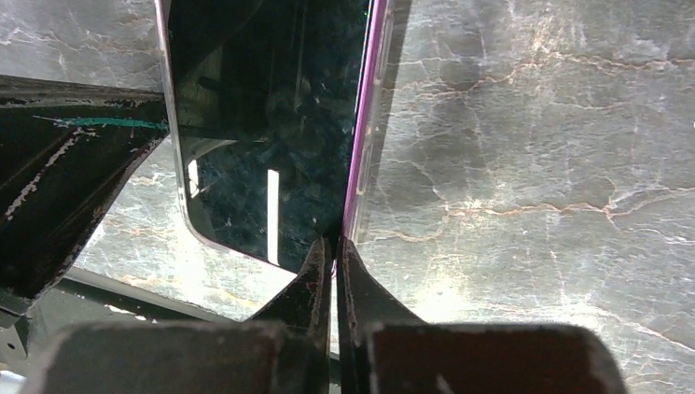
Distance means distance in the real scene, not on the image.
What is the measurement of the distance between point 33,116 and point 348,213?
9.9 cm

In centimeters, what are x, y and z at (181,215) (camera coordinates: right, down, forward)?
(-7.7, 0.9, 18.5)

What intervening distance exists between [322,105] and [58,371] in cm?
11.0

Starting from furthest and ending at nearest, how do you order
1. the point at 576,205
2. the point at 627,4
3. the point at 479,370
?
1. the point at 576,205
2. the point at 627,4
3. the point at 479,370

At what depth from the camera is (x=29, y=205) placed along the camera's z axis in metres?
0.113

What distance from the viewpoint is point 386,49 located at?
128mm

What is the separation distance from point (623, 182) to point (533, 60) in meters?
0.051

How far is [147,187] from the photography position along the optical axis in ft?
0.595

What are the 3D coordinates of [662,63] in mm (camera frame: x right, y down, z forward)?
(87, -37, 112)

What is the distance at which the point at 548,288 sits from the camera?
15.6 cm

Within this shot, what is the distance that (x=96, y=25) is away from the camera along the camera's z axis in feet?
0.485

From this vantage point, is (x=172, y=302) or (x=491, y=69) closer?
(x=491, y=69)

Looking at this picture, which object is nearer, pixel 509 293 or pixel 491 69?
pixel 491 69

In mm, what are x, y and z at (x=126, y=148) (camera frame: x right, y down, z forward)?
(-77, -17, 138)

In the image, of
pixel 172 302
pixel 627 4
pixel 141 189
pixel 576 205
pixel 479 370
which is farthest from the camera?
pixel 172 302

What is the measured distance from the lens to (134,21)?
14.4 cm

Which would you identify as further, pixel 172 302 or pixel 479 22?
pixel 172 302

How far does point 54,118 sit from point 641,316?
0.211 meters

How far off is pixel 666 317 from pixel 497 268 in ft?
0.208

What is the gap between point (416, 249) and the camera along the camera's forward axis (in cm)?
16.3

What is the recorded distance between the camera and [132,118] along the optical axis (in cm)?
13.6

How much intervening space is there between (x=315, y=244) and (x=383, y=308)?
58 millimetres

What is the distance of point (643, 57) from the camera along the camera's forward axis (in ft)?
0.370
